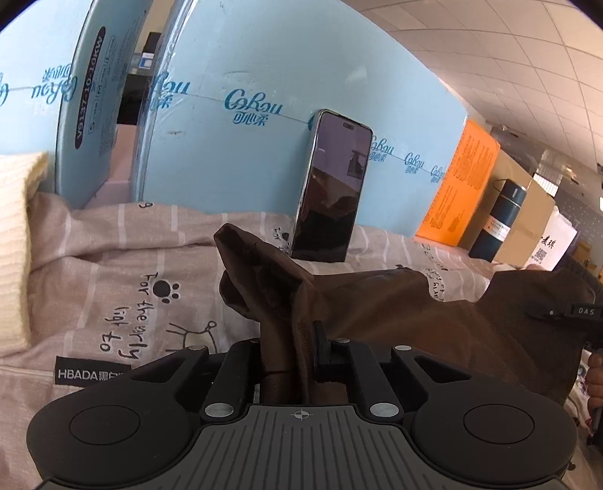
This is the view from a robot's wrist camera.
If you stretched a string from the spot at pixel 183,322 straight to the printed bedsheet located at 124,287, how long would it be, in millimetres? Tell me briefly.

approx 50 millimeters

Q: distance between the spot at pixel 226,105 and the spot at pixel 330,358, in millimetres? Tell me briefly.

About 204 millimeters apart.

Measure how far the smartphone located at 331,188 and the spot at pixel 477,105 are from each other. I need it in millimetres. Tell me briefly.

My estimate is 5975 millimeters.

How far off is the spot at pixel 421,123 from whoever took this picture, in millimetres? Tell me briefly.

Roughly 334 millimeters.

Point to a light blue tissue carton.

241,157

